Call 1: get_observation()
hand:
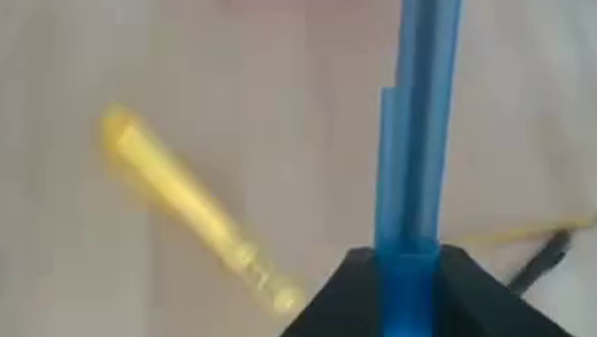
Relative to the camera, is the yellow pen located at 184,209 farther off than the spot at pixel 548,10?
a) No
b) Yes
a) No
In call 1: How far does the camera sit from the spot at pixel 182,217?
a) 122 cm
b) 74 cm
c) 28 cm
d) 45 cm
c) 28 cm
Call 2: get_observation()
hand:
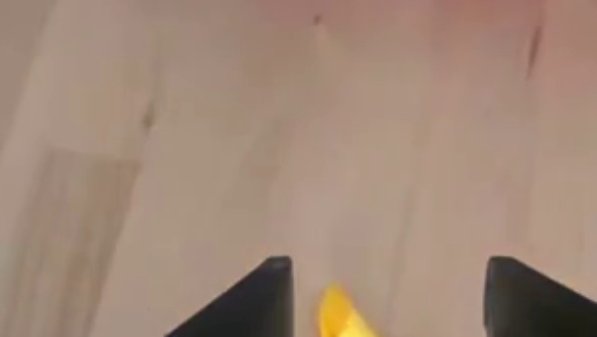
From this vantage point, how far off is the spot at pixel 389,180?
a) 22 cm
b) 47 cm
a) 22 cm
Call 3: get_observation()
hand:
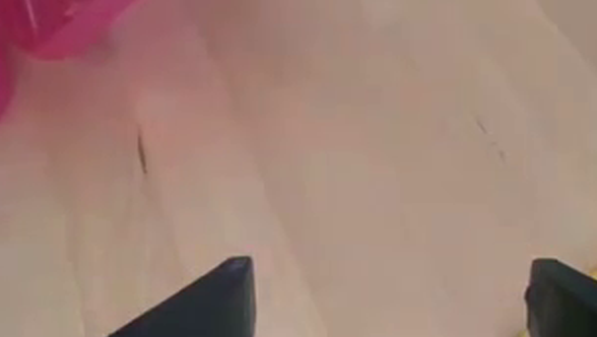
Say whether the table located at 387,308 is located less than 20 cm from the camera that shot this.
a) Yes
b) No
b) No
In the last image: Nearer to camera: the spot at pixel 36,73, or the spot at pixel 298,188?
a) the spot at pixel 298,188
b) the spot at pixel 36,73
a) the spot at pixel 298,188
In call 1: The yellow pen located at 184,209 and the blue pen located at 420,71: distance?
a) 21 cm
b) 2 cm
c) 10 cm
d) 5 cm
a) 21 cm
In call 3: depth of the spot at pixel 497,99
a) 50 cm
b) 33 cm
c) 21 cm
b) 33 cm
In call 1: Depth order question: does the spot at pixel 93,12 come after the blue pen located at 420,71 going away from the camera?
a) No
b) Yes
b) Yes
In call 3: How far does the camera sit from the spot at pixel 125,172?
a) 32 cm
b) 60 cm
a) 32 cm
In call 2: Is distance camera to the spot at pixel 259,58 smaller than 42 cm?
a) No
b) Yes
b) Yes
